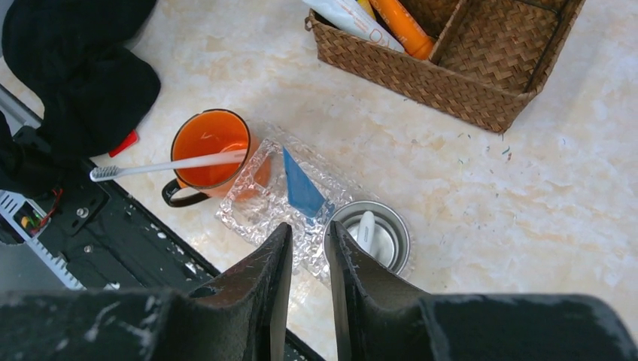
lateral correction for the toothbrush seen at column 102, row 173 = Left
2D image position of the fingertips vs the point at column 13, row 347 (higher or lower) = Higher
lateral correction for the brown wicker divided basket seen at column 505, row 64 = Right
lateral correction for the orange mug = Left
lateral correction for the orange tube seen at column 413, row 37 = Right
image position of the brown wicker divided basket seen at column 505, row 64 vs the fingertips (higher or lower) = Higher
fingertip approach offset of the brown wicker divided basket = 29.1 centimeters
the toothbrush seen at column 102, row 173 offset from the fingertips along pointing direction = 10.9 centimeters
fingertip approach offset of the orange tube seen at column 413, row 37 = 30.1 centimeters
